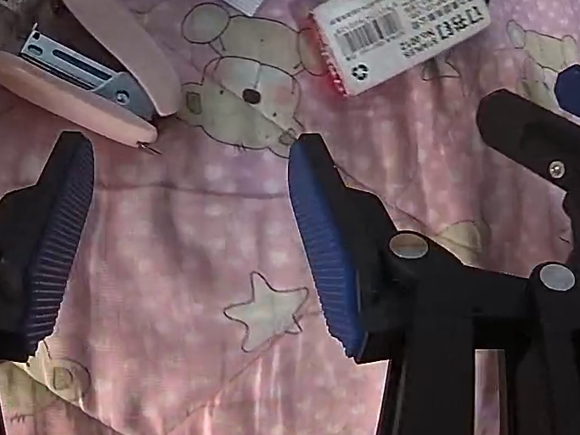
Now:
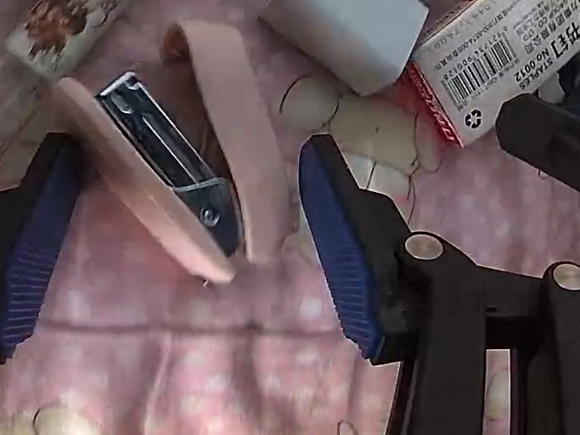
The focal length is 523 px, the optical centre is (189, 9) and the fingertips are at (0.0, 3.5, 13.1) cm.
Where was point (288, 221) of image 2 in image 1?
[186, 105]
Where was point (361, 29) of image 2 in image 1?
out of view
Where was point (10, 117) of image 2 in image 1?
out of view
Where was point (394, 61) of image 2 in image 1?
out of view
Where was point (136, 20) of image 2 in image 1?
out of view
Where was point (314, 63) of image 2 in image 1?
out of view
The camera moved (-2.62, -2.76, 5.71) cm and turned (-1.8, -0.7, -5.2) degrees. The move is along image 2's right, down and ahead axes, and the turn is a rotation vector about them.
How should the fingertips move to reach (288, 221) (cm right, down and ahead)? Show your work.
Match in image 1: (186, 105)
Lens distortion: too large to triangulate
Depth ≈ 11.7 cm
Right of the camera ≈ 2.4 cm
Down from the camera ≈ 5.1 cm
Offset = (right, down, depth) - fingertips = (2.4, 5.1, 11.7) - (0.0, 3.5, 13.1) = (2.4, 1.6, -1.4) cm
If I closed now, would that point be between the fingertips? maybe
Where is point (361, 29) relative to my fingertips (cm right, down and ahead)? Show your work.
Match in image 1: out of view, so can't triangulate
Depth ≈ 13.9 cm
Right of the camera ≈ 4.8 cm
Down from the camera ≈ 0.5 cm
Offset = (right, down, depth) - fingertips = (4.8, 0.5, 13.9) - (0.0, 3.5, 13.1) = (4.8, -3.0, 0.8) cm
If I closed now, would that point be between the fingertips? no
